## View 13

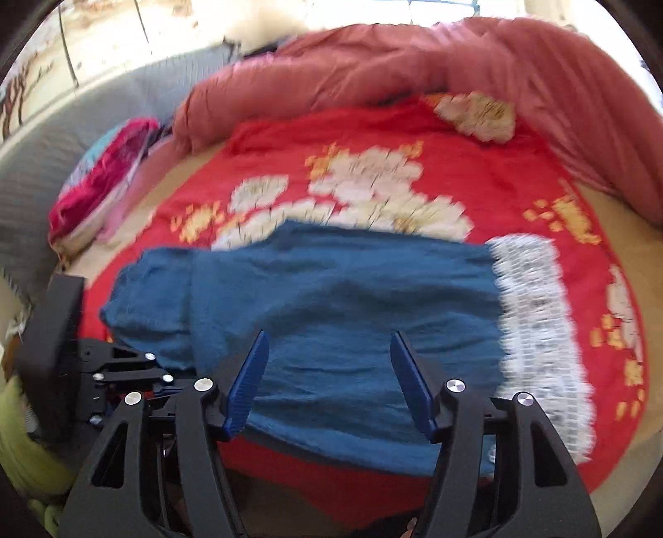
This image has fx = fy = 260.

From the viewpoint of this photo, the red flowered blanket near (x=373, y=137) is 46 cm away.
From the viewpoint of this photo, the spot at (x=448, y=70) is 36 cm away.
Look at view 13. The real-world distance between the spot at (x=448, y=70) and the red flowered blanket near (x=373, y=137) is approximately 24 cm.
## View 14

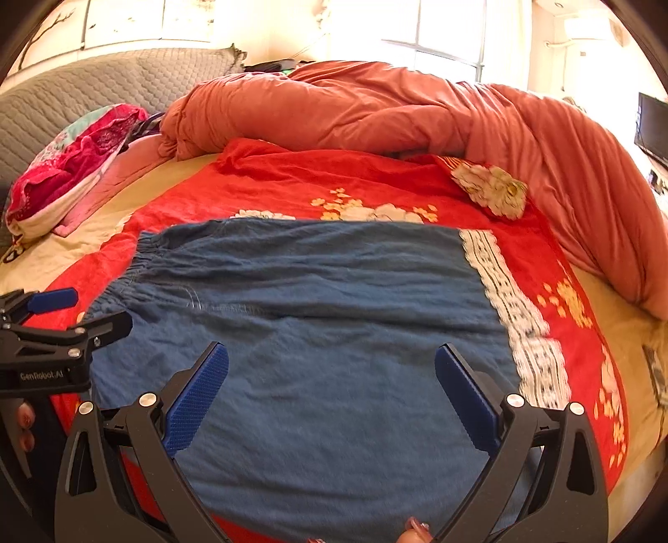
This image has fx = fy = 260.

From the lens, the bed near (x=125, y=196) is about 51 cm away.
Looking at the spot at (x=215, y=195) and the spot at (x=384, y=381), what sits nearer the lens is the spot at (x=384, y=381).
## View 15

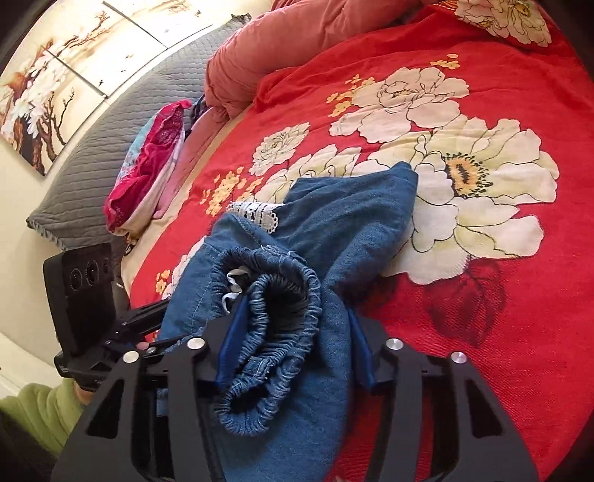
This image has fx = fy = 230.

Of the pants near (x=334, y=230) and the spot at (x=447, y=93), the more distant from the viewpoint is the spot at (x=447, y=93).
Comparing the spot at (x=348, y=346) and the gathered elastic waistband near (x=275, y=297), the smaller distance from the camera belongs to the spot at (x=348, y=346).
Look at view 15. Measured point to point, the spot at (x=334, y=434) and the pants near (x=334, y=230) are 11 cm apart.
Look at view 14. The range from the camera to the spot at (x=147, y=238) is 28 cm.
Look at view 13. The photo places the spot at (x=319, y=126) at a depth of 51 cm.
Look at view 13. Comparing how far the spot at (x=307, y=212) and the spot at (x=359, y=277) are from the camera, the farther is the spot at (x=307, y=212).
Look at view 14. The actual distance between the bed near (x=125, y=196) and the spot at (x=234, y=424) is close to 69 cm.
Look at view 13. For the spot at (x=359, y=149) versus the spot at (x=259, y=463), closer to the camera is the spot at (x=259, y=463).
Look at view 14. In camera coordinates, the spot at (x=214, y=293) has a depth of 24 cm.
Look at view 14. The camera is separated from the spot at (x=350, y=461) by 13 cm.
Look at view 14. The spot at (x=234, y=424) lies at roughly 14 cm from the camera.
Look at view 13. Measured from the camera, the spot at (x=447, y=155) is 36 cm away.
